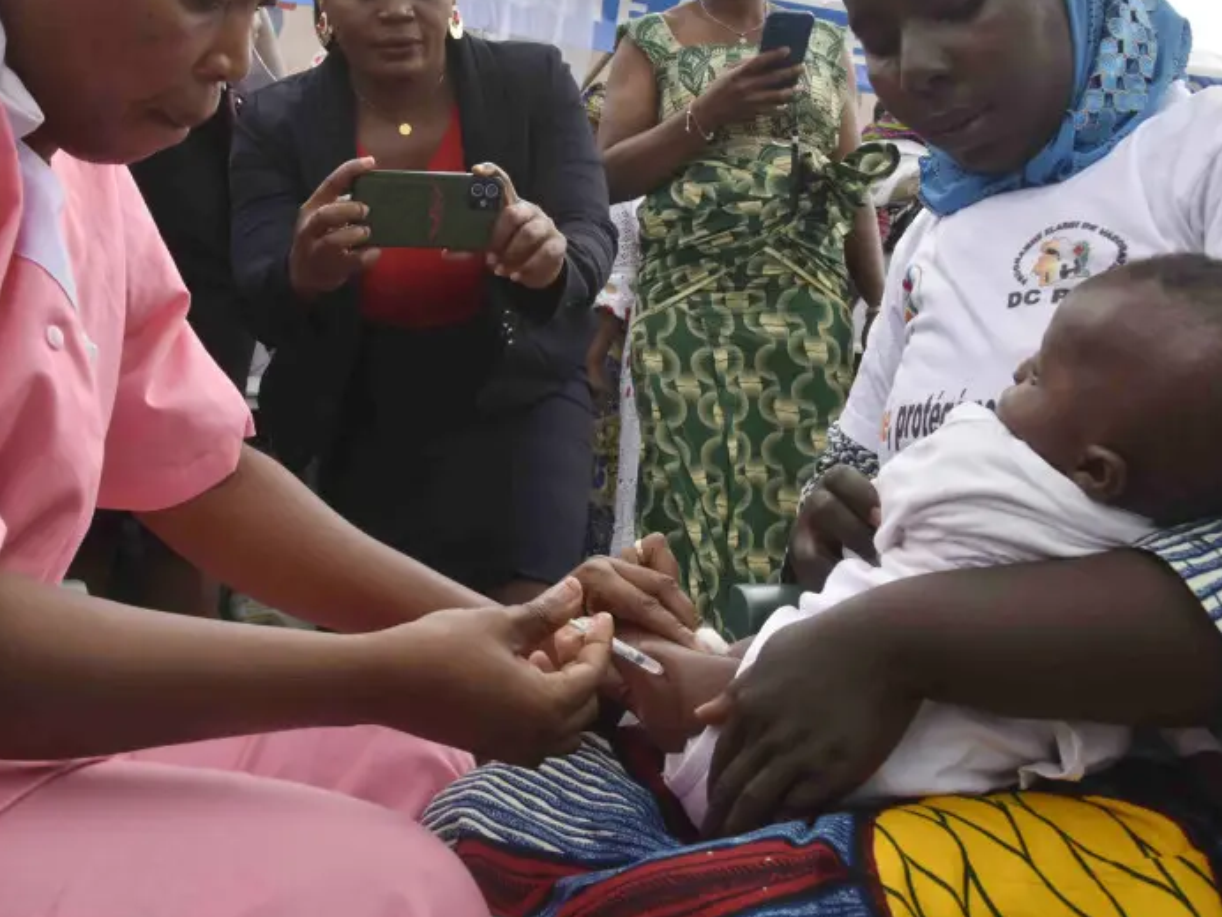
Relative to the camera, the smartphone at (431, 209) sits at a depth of 2.14 meters.
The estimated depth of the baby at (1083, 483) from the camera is 1.29 meters.
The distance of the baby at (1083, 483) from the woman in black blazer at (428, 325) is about 1.05 meters.
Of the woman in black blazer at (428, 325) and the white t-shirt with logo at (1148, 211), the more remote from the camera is the woman in black blazer.
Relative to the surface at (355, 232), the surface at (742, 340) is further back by 0.44 meters.
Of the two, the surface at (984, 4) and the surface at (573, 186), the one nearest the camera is the surface at (984, 4).
